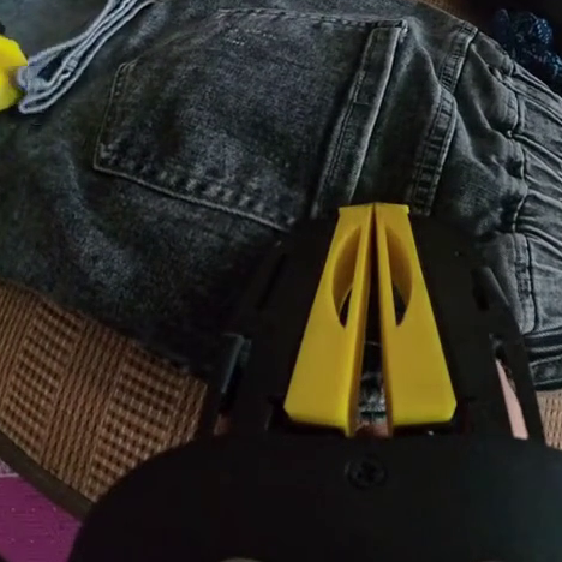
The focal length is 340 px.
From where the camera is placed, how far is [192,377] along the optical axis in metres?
0.206

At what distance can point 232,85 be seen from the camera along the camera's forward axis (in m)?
0.195

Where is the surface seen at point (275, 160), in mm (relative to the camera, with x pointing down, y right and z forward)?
(-69, -5, 192)

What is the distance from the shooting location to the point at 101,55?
234mm

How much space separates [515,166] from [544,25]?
0.200m

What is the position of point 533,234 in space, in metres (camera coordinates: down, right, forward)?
(-0.024, 0.158, 0.175)

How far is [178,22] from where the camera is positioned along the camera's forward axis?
9.11 inches

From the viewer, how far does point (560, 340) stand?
162 mm

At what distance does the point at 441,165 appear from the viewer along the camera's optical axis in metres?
0.179

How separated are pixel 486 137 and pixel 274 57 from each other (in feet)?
0.513

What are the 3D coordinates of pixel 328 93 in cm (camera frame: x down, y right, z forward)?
(-11.7, 2.5, 19.3)

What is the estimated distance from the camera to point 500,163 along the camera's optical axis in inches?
6.98

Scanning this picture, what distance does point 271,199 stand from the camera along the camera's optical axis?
18.7 cm

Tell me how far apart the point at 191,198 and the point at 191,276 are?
0.043 metres

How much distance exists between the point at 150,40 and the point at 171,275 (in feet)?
0.657

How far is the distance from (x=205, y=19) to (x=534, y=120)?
0.905ft

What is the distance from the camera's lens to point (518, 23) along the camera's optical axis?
0.709 ft

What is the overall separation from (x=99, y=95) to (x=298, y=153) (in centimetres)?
16.5
